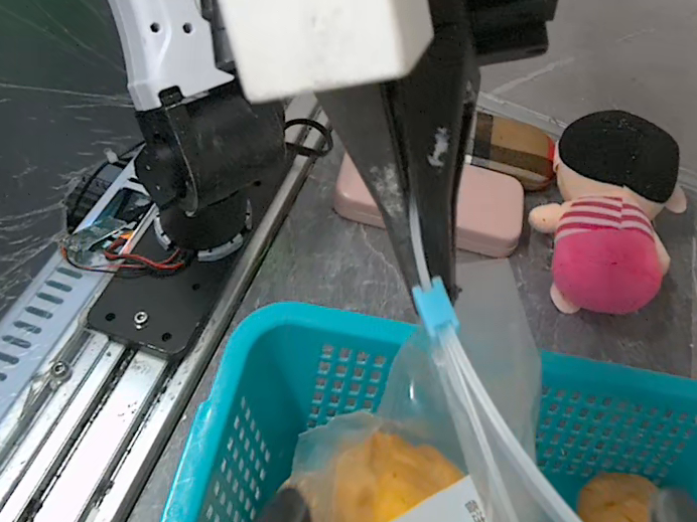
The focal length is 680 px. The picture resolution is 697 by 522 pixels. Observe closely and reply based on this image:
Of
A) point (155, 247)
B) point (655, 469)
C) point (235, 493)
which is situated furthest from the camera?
point (155, 247)

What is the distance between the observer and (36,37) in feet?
2.16

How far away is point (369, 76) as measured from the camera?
111 millimetres

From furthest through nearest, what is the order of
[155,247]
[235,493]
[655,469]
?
[155,247]
[655,469]
[235,493]

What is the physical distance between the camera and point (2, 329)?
0.52 meters

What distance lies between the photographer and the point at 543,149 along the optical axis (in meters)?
0.61

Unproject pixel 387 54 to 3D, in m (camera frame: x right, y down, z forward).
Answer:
(0.006, -0.031, 0.108)

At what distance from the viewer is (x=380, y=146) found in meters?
0.19

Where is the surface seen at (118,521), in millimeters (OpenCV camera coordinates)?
(-128, 137, 471)

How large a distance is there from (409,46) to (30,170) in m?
0.54

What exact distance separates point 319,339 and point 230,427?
0.07 meters

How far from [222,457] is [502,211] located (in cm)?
29.9

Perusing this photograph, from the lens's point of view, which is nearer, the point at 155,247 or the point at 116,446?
the point at 116,446

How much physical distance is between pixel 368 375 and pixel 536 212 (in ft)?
0.75

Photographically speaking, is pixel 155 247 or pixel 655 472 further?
pixel 155 247

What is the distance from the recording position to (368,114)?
7.31 inches

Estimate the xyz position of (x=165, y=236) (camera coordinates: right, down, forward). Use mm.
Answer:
(-128, -22, 545)

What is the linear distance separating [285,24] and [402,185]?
0.293 ft

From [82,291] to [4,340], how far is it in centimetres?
5.1

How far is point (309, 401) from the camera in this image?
466 mm

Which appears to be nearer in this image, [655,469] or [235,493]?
[235,493]

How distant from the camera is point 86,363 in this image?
0.51 metres

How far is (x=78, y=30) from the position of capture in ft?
2.19
